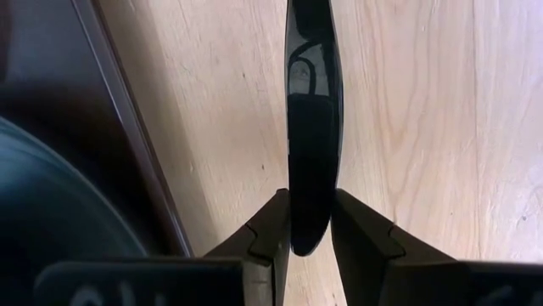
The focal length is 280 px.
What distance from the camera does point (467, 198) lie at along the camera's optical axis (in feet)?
0.450

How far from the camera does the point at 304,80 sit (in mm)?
88

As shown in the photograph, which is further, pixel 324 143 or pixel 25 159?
pixel 25 159

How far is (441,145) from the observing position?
0.132 meters

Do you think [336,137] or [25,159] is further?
[25,159]

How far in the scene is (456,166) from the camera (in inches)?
5.27

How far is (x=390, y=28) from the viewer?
0.401 feet

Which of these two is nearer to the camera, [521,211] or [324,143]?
[324,143]

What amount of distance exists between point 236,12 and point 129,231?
0.356 feet

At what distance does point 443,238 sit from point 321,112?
10.8cm

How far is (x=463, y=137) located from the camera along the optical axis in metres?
0.130

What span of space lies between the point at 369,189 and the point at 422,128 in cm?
3.9

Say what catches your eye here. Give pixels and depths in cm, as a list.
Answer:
- thin dark utensil (313, 127): 9.0 cm

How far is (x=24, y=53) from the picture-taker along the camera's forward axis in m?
0.141

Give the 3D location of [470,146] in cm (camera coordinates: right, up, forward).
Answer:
(9.5, 0.4, 13.1)

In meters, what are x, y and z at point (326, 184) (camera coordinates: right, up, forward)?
(0.018, -0.010, 0.094)

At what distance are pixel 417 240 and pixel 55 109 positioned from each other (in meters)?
0.178

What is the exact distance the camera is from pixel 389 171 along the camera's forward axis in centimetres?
13.8
